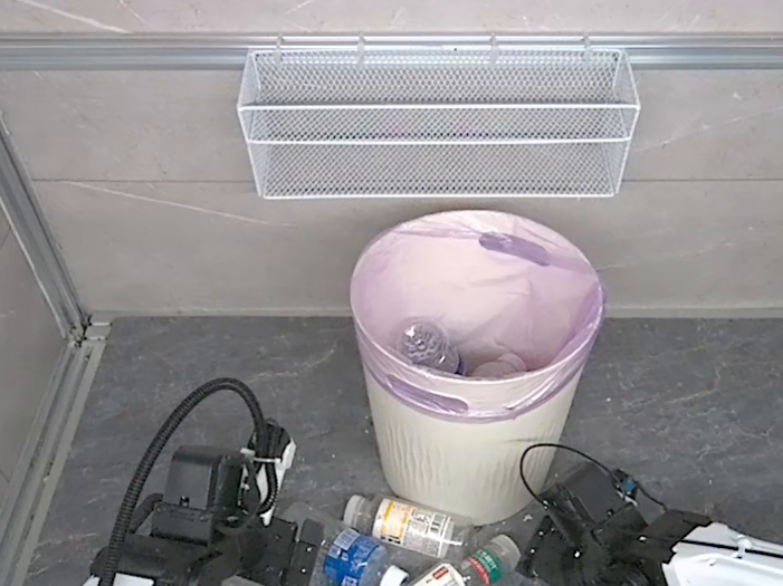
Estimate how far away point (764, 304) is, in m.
1.249
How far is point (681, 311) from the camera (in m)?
1.253
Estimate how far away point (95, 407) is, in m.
1.129
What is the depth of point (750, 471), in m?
1.060
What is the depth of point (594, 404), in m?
1.130
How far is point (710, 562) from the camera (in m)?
0.616
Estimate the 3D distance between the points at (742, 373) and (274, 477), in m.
0.730
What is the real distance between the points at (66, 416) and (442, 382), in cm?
64.3
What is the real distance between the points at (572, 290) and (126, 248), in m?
0.658
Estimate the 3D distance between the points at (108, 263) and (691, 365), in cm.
86.0
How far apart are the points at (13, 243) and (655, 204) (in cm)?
87.4
